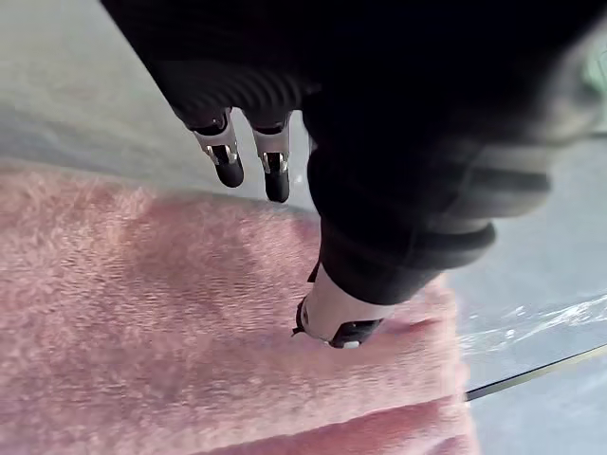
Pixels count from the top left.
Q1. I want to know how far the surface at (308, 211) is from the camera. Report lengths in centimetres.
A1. 16.5 cm

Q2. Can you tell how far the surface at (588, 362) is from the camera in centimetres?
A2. 25.7 cm

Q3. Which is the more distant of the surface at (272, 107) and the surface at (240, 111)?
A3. The surface at (240, 111)

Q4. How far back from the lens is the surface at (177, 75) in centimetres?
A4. 7.2 cm

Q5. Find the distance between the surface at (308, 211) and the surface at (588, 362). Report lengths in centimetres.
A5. 29.7 cm

